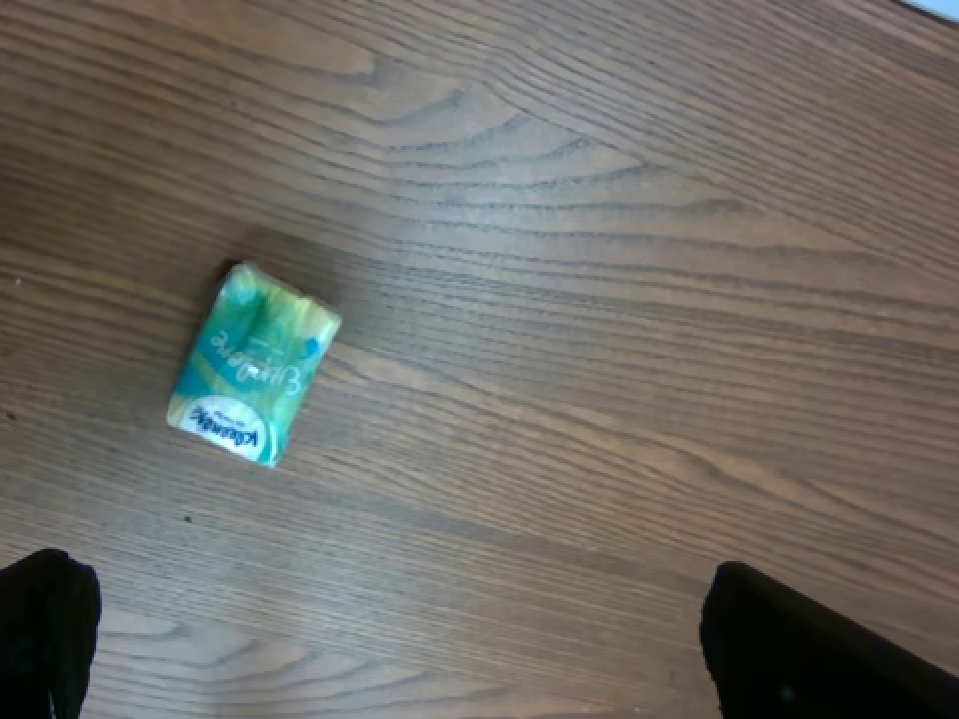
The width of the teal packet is 4.9 centimetres.
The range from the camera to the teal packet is 26.3 centimetres.
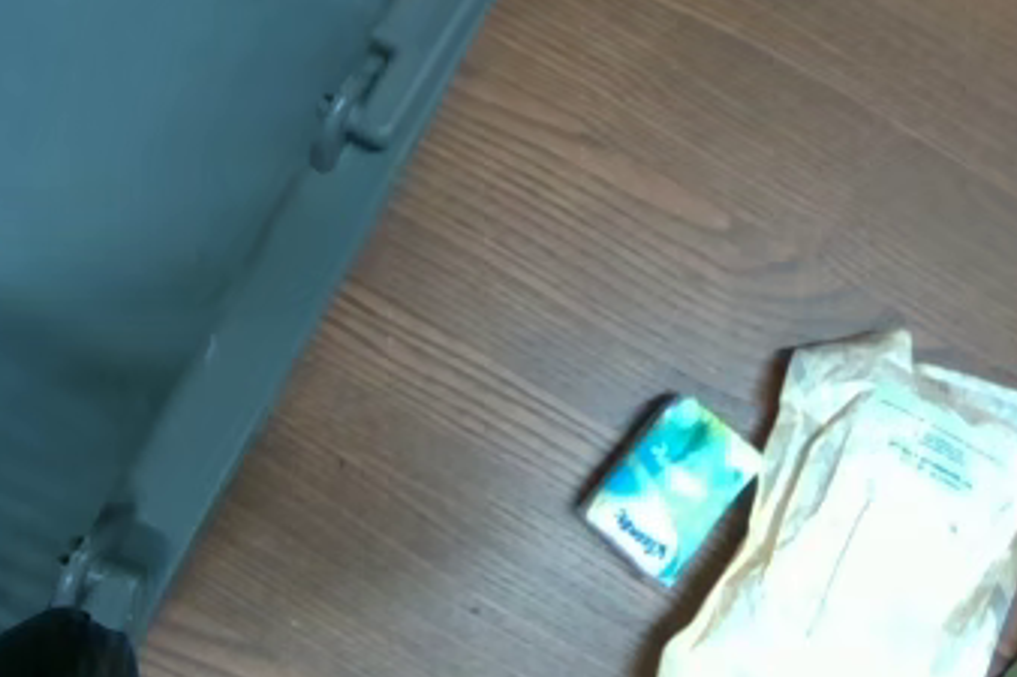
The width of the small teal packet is 5.0 centimetres.
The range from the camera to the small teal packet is 44.0 centimetres.
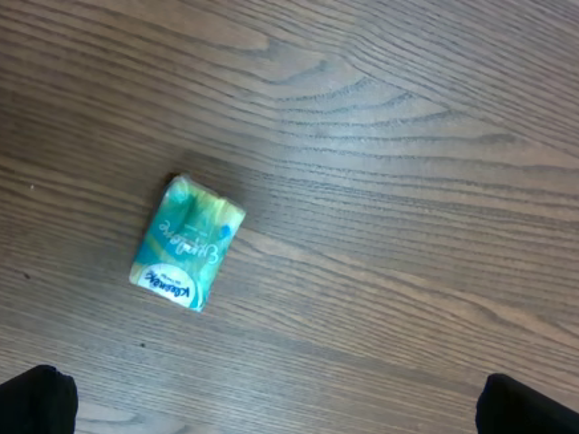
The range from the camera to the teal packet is 26.3 centimetres.
